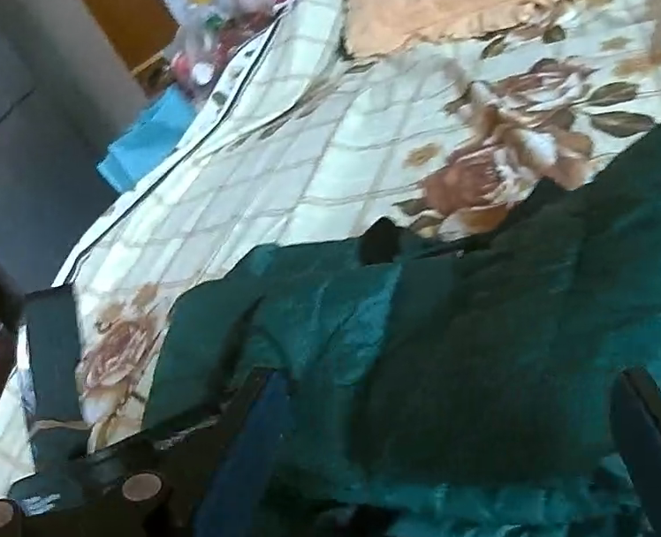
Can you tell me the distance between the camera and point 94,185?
190.9cm

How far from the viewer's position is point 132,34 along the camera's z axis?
1662 millimetres

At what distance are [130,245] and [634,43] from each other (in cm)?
76.0

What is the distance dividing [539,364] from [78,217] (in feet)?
6.331

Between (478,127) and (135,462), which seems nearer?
(135,462)

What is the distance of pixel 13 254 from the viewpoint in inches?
61.60

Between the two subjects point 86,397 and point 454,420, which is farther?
point 86,397

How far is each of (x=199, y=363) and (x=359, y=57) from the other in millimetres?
789

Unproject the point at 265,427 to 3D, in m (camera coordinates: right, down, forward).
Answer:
(-0.013, 0.031, 0.103)

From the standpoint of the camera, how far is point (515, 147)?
0.467m

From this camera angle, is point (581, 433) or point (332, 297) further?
point (332, 297)

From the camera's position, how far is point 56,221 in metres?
1.744

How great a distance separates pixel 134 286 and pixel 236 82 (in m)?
0.585

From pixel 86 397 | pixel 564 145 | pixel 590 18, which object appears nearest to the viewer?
pixel 564 145

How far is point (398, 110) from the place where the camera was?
673mm

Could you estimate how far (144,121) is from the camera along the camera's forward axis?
1.195m

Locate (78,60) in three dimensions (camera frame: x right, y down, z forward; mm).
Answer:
(-1016, -769, 1854)

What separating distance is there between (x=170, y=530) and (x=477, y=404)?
0.166 m

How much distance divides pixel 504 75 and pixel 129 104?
67.17 inches

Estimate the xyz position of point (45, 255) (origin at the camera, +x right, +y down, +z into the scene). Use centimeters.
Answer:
(-98.0, -2.9, 168.1)

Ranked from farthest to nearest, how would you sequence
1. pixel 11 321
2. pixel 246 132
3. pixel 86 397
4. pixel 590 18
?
1. pixel 11 321
2. pixel 246 132
3. pixel 590 18
4. pixel 86 397

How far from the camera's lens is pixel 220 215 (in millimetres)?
740

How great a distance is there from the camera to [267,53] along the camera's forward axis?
1117 millimetres
